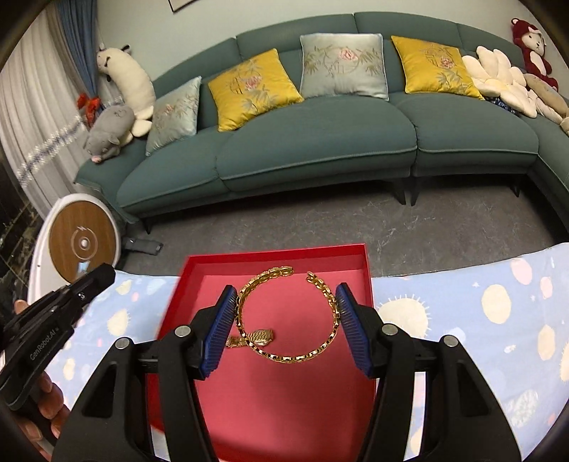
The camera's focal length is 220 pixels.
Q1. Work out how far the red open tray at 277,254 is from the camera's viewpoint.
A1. approximately 25.9 centimeters

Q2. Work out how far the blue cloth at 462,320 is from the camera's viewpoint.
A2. approximately 16.8 centimeters

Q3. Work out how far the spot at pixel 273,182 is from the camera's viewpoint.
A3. approximately 74.2 centimeters

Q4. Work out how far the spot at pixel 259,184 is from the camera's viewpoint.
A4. approximately 75.6 centimeters

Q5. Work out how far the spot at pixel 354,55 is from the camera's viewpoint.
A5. approximately 70.8 centimeters

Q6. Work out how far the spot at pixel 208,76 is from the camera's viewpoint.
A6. approximately 103.6 centimeters

